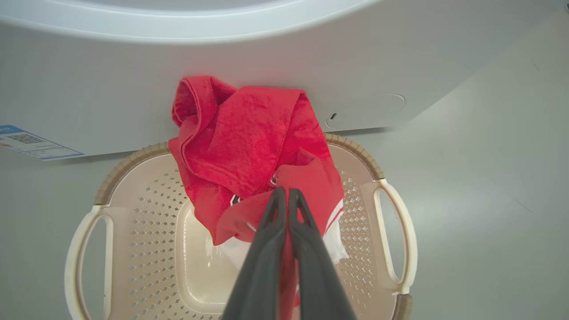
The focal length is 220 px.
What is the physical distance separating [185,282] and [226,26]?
312 mm

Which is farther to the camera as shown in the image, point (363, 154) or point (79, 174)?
point (79, 174)

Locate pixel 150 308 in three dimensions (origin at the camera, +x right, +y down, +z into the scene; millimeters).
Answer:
(-148, 153, 232)

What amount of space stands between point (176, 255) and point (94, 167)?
0.627 feet

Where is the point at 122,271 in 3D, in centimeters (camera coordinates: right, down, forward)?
(-15.9, 10.1, 20.8)

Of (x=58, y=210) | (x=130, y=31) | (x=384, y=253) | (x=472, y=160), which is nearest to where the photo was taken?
(x=130, y=31)

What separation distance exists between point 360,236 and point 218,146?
186 mm

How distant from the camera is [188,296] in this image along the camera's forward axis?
0.29 m

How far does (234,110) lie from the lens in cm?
18.8

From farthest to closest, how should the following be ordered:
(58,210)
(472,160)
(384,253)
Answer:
(472,160) → (58,210) → (384,253)

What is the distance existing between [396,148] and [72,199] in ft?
1.82

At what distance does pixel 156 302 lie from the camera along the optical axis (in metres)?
0.24

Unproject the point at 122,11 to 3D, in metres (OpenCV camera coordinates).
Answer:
(-0.107, -0.105, 0.138)

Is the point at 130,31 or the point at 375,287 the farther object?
the point at 375,287

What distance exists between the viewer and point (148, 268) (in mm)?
246

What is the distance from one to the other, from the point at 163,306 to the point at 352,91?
33.3cm

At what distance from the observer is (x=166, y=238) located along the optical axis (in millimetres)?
287

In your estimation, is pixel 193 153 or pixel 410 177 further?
pixel 410 177

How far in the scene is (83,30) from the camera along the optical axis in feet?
0.43

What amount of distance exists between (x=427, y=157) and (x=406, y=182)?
0.08 m

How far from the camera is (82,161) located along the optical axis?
0.32 metres

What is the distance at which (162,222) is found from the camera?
0.918ft

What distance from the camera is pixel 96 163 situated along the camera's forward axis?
0.33m
